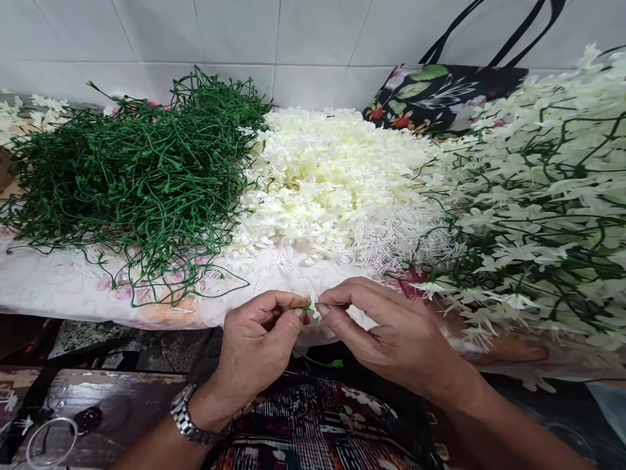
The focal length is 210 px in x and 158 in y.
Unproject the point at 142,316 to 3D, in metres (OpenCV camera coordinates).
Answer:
(-0.183, 0.120, 0.182)

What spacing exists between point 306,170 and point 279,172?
1.59 inches

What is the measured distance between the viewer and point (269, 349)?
14.2 centimetres

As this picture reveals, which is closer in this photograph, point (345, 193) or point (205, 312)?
point (205, 312)

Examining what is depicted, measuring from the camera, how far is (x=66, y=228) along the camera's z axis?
0.20m

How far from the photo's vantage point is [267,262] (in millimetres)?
260

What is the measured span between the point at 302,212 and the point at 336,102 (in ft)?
1.60

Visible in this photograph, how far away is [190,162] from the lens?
0.714ft

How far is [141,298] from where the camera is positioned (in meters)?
0.19

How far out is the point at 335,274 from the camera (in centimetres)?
27.7

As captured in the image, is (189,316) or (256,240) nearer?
(189,316)

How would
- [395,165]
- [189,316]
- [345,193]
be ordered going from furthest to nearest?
1. [395,165]
2. [345,193]
3. [189,316]

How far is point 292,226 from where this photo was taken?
0.862 feet

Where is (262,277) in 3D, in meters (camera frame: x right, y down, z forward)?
(-0.061, 0.069, 0.245)

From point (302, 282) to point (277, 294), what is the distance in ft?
0.26

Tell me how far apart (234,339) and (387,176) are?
35.8cm

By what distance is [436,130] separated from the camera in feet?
1.65

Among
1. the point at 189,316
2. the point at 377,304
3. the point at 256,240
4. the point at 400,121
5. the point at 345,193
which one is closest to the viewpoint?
the point at 377,304

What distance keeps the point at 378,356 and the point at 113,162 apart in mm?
363

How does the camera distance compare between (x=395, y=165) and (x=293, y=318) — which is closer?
(x=293, y=318)

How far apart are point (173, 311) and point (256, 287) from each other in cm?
9.9

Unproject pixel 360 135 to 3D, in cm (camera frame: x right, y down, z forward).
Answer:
(6.2, -18.9, 33.3)

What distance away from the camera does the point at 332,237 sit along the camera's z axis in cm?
27.6
